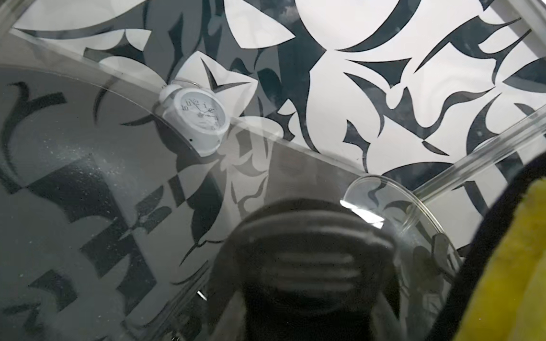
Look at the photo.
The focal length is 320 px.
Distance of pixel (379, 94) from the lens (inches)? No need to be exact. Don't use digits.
twenty-two inches
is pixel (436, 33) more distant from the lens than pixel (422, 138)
no
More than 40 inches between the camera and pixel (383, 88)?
no
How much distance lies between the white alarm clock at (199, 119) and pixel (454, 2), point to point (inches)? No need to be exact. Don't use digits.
sixteen inches
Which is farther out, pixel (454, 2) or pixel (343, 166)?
pixel (343, 166)
